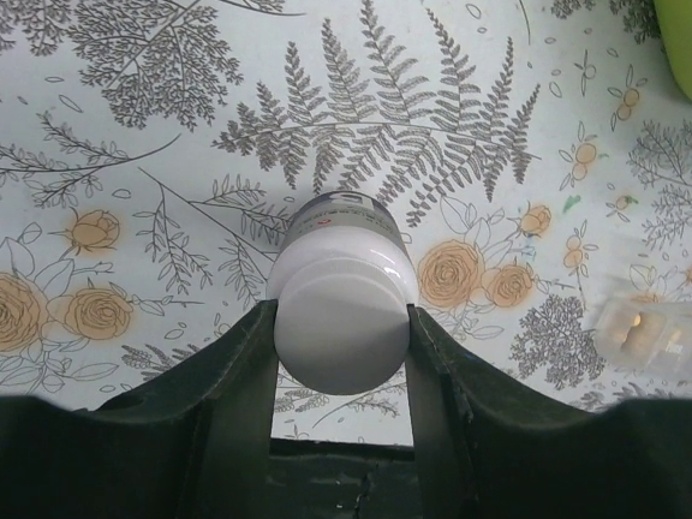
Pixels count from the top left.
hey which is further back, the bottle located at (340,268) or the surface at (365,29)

surface at (365,29)

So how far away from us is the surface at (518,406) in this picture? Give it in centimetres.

7

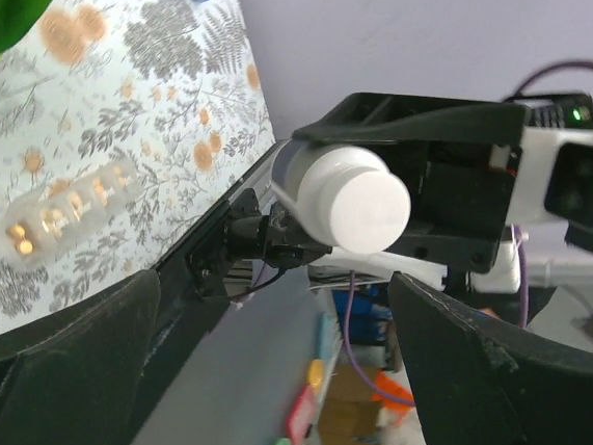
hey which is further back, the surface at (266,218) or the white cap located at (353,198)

surface at (266,218)

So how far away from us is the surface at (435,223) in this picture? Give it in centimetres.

26

